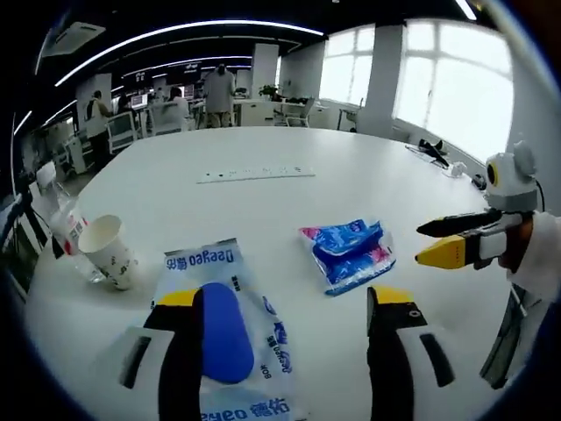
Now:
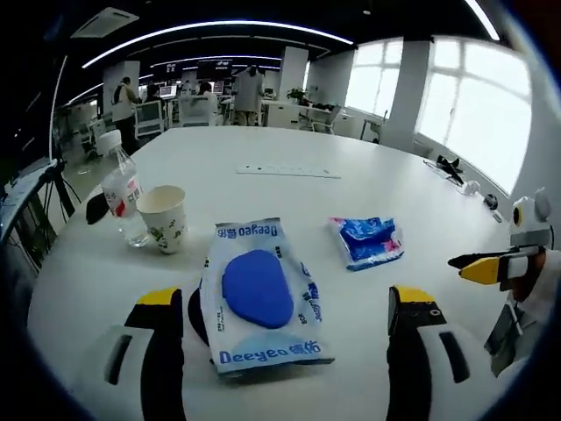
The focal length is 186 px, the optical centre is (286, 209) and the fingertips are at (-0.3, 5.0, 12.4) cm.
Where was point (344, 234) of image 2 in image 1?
[319, 251]
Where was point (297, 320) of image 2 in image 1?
[259, 373]
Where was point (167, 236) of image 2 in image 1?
[113, 273]
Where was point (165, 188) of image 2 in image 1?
[105, 218]
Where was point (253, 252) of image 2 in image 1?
[206, 286]
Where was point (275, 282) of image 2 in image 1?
[232, 325]
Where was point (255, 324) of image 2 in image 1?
[209, 378]
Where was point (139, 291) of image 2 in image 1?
[98, 335]
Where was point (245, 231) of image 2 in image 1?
[196, 260]
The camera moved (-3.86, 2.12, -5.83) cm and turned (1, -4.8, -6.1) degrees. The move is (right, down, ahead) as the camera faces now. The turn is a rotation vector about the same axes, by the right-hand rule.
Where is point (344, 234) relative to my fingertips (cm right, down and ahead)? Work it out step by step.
In image 1: (319, 251)
Lens distortion: small
Without the rotation = (319, 251) rotated by (-1, 4.8, 6.1) degrees = (331, 259)
Shift in y = 259 - 234 = 25 px
Pixels from centre = 259 - 209 = 50 px
Depth = (focal length * move down - pixels from centre * move ahead) / shift = (186 * 2.12 - 50 * (-5.83)) / 25 = (394.32 - (-291.5)) / 25 = 685.82 / 25 = 27.4 cm
Right of the camera ≈ 9.1 cm
Down from the camera ≈ 3.9 cm
Offset = (right, down, depth) - fingertips = (9.1, 3.9, 27.4) - (-0.3, 5.0, 12.4) = (9.4, -1.1, 15.0) cm
Between the fingers? no
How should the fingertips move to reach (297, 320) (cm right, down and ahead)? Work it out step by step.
In image 1: (259, 373)
Lens distortion: too large to triangulate
Depth ≈ 16.4 cm
Right of the camera ≈ 1.2 cm
Down from the camera ≈ 11.3 cm
Offset = (right, down, depth) - fingertips = (1.2, 11.3, 16.4) - (-0.3, 5.0, 12.4) = (1.5, 6.3, 4.0) cm
Between the fingers? no
